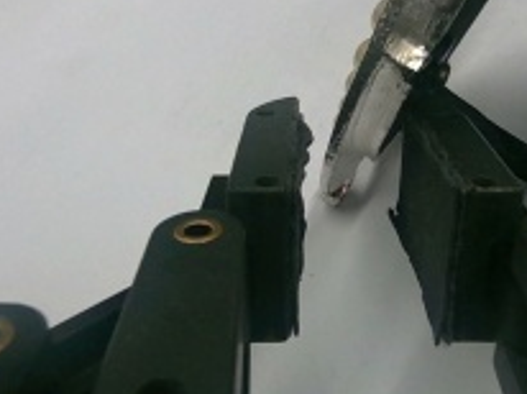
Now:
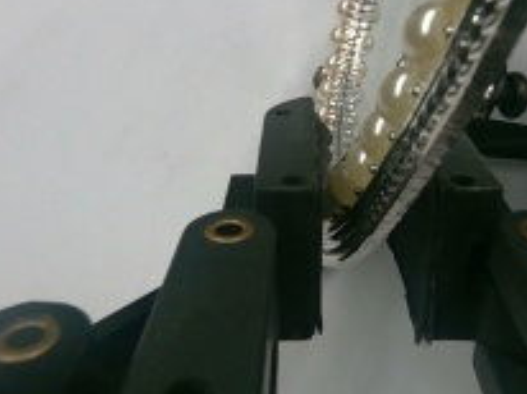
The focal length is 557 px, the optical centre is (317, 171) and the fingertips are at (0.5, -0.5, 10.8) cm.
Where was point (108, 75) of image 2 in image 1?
[169, 58]
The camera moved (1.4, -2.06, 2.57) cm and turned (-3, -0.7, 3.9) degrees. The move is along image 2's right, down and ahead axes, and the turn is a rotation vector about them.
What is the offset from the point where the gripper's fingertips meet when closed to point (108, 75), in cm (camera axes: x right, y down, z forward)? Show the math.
In image 1: (169, 58)
Lens distortion: small
Corrected for the turn = (169, 58) rotated by (3, 0.7, -3.9) degrees = (166, 38)
Disparity in x = 166 - 108 = 58 px
Pixels from centre = 166 - 317 = -151 px
Depth = (focal length * move right - pixels from centre * move ahead) / disparity = (557 * 1.4 - (-151) * 2.57) / 58 = (779.8 - (-388.07)) / 58 = 1167.87 / 58 = 20.1 cm
Right of the camera = (x - centre x) * depth / focal length = (108 - 317) * 20.1 / 557 = -7.5 cm
Down from the camera = (y - centre y) * depth / focal length = (75 - 171) * 20.1 / 557 = -3.5 cm
Offset = (right, down, depth) - fingertips = (-7.5, -3.5, 20.1) - (0.5, -0.5, 10.8) = (-8.0, -3.0, 9.3) cm
Between the fingers? no
